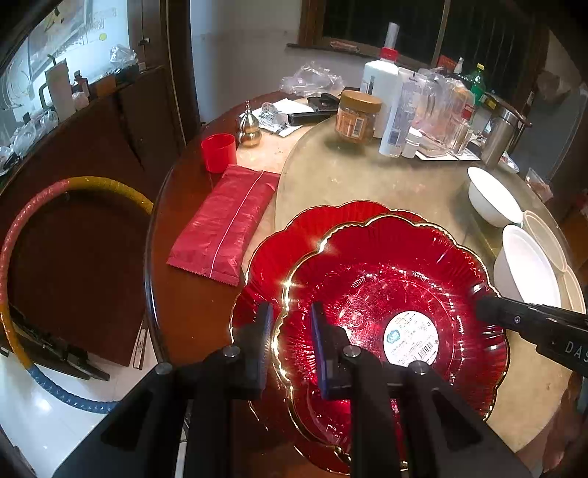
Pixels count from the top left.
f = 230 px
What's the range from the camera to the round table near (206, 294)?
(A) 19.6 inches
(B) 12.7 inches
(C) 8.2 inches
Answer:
(C) 8.2 inches
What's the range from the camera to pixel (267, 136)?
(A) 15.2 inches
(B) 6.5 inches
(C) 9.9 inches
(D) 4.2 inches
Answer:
(A) 15.2 inches
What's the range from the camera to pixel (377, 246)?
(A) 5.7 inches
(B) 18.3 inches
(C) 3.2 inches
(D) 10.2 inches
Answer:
(A) 5.7 inches
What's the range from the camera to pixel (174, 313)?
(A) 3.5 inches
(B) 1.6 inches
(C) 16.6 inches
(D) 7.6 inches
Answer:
(D) 7.6 inches
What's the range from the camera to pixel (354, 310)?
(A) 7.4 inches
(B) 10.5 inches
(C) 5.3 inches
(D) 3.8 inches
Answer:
(C) 5.3 inches
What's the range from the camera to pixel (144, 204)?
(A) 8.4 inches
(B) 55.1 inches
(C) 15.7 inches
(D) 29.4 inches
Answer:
(D) 29.4 inches
